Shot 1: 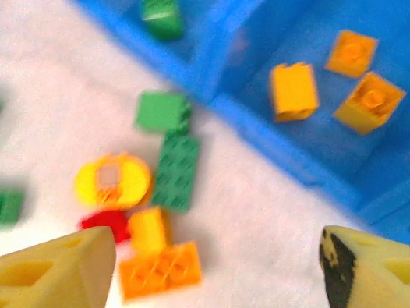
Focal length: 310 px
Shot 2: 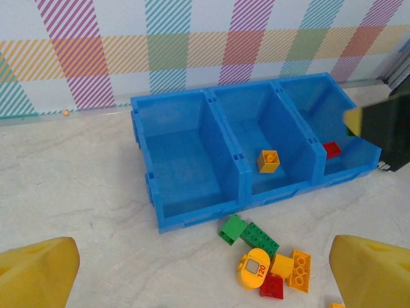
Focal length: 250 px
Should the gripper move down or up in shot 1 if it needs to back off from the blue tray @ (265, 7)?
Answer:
Down.
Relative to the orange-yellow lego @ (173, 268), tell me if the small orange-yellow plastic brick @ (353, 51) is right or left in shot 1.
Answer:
Right.
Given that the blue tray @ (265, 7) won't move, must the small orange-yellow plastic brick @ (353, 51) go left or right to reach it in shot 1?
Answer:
Left.
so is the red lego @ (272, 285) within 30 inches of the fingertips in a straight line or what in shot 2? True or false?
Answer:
True.
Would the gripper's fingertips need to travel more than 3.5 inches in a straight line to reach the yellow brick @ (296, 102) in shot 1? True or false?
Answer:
True.
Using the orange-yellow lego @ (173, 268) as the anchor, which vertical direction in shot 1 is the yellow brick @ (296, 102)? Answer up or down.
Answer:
Up.
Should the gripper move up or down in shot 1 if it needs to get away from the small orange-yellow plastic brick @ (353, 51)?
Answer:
Down.
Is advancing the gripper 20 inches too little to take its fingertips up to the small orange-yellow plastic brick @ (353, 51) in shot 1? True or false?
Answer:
False.
